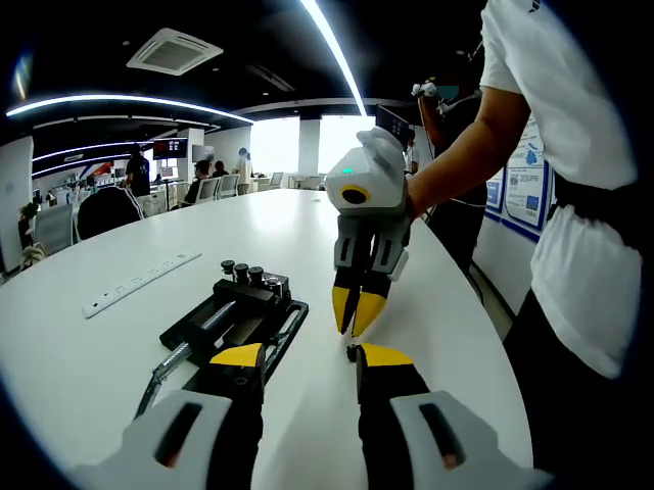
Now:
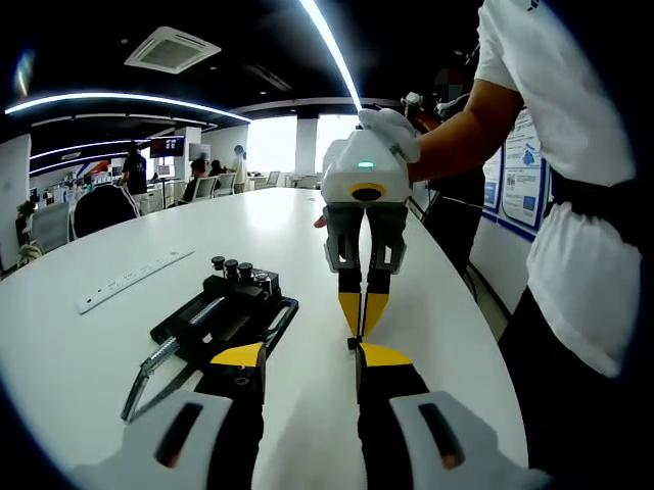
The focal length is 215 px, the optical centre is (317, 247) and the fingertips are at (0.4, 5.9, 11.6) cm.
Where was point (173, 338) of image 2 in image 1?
[185, 344]
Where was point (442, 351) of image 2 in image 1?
[449, 351]
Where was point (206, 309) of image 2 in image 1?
[218, 314]
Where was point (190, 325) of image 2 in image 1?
[202, 330]
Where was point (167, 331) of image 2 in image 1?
[179, 337]
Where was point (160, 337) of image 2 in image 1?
[172, 342]
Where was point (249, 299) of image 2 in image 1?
[261, 303]
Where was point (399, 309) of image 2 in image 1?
[401, 309]
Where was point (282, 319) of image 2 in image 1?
[293, 322]
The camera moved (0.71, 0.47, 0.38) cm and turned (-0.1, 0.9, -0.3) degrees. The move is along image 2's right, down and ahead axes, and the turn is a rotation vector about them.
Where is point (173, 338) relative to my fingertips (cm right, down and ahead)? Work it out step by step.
In image 1: (185, 344)
Lens distortion: too large to triangulate
Depth by eye: about 14.7 cm
Right of the camera: about -12.8 cm
Down from the camera: about 8.1 cm
From the fingertips = (right, down, depth) - fingertips = (-12.8, 8.1, 14.7) - (0.4, 5.9, 11.6) = (-13.2, 2.2, 3.1) cm
Between the fingers? no
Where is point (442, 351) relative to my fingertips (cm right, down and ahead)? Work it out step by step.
In image 1: (449, 351)
Lens distortion: too large to triangulate
Depth by eye: about 19.8 cm
Right of the camera: about 14.7 cm
Down from the camera: about 12.2 cm
From the fingertips = (right, down, depth) - fingertips = (14.7, 12.2, 19.8) - (0.4, 5.9, 11.6) = (14.3, 6.3, 8.2) cm
Between the fingers? no
